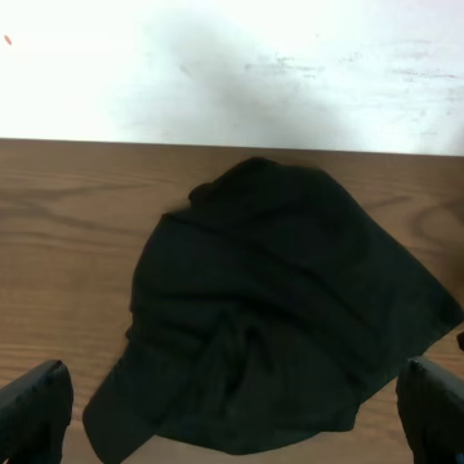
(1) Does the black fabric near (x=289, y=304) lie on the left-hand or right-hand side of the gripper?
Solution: right
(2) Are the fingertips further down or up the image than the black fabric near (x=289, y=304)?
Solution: down
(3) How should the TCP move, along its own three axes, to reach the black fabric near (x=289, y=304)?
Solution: 5.6cm to the right, 19.4cm down, 29.7cm forward
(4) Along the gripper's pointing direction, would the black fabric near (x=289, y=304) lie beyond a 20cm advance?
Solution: yes
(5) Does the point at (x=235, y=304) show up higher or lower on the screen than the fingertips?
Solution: higher
